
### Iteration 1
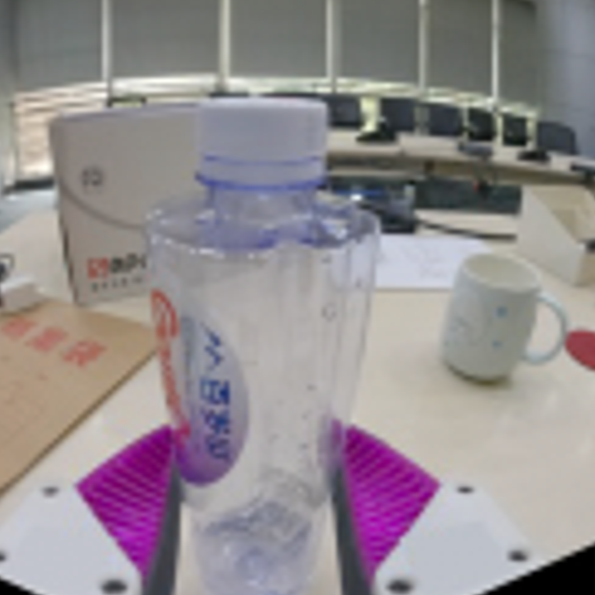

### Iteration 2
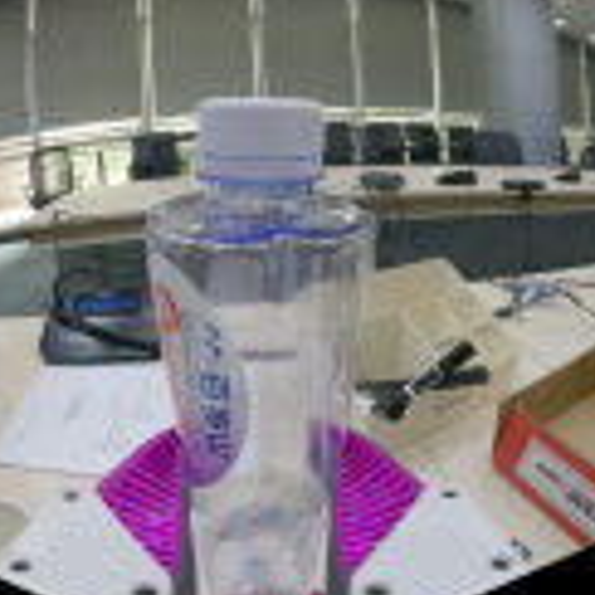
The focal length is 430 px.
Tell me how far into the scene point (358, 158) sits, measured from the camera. 524.5cm
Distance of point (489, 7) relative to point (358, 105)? 238.7cm
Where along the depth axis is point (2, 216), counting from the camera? 423.4cm
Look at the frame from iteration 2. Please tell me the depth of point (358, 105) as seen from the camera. 536.7cm
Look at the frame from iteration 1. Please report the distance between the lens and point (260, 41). 454.7cm
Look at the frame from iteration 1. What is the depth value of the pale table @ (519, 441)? 30.2cm
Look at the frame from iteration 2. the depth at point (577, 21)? 460.6cm
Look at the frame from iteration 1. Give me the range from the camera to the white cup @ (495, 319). 33.7cm
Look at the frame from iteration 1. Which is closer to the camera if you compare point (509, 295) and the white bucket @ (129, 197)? Point (509, 295)
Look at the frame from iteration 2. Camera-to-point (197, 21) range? 424.0cm
